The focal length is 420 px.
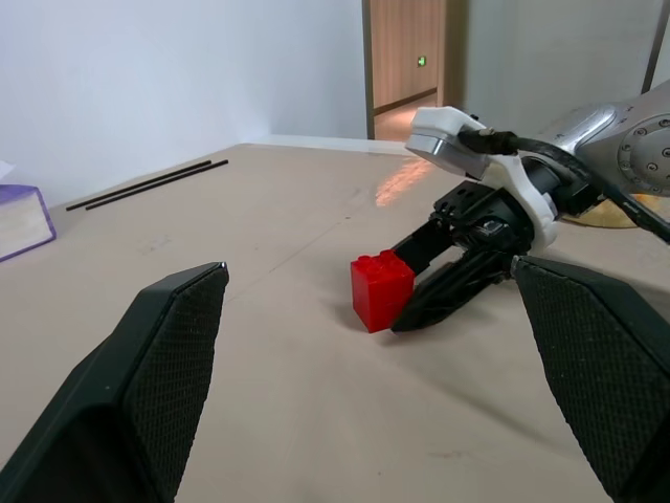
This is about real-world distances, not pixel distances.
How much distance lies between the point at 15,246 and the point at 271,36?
61.3 centimetres

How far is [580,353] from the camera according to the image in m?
0.07

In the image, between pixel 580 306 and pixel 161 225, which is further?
pixel 161 225

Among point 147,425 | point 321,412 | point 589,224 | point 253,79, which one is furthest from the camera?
point 253,79

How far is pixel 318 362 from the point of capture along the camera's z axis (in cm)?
23.5

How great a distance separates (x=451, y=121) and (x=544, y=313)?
0.17 meters

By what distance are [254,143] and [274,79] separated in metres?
0.14

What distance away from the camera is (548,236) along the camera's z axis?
24.0 cm

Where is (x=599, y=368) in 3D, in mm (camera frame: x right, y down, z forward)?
(46, 20, 70)

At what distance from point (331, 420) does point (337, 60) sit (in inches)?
37.02

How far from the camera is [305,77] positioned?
0.89 metres

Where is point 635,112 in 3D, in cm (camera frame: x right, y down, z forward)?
(17.6, -8.1, 23.7)

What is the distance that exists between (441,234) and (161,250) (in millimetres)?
266

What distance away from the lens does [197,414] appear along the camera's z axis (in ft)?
0.26

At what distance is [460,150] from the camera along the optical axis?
0.23 m

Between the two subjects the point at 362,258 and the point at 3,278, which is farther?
the point at 3,278

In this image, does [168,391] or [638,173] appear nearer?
[168,391]

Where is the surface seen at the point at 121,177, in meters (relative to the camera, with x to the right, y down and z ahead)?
(-0.326, -0.113, 0.622)

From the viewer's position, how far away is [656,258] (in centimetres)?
30.7

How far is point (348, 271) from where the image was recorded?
1.072 ft

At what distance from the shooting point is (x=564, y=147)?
248mm

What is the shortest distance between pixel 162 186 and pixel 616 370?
624mm

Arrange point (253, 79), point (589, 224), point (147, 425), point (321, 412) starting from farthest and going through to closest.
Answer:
point (253, 79) → point (589, 224) → point (321, 412) → point (147, 425)
